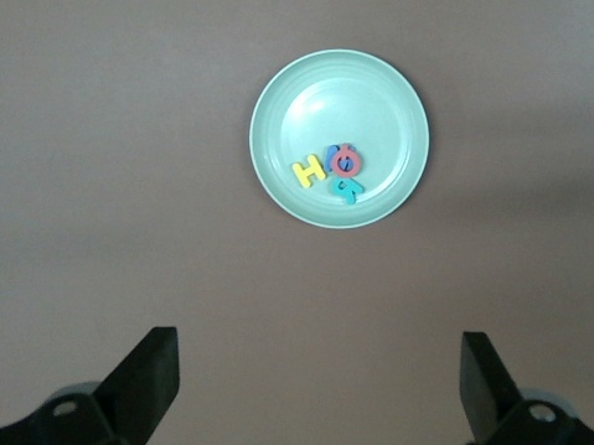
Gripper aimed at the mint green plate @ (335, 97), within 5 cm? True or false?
False.
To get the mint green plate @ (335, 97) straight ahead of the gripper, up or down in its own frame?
up
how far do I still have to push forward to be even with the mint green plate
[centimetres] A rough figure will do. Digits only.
40
